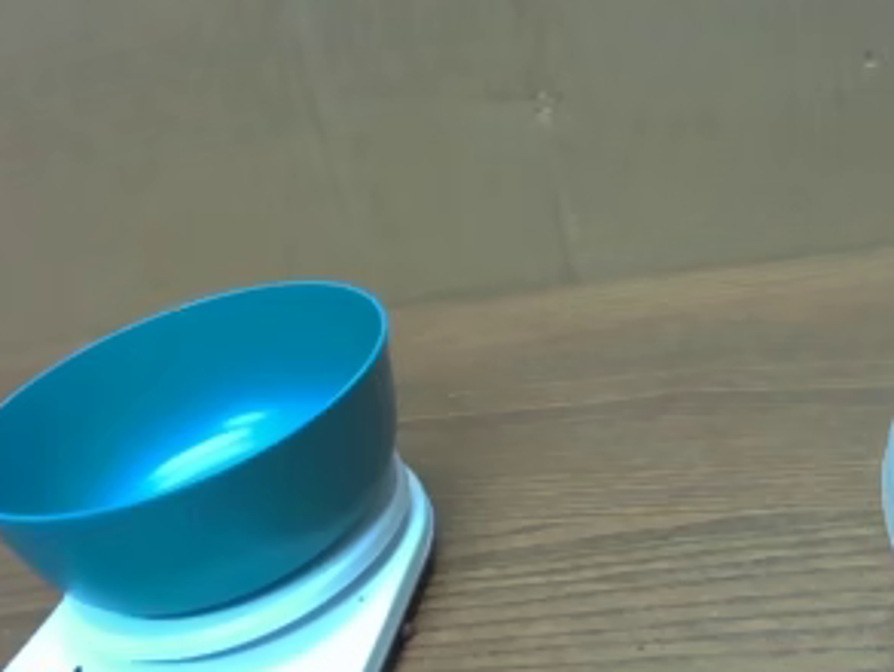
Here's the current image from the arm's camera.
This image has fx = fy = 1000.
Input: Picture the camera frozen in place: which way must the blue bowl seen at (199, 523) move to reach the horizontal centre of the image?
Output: Right
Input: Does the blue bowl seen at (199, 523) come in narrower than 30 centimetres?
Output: Yes
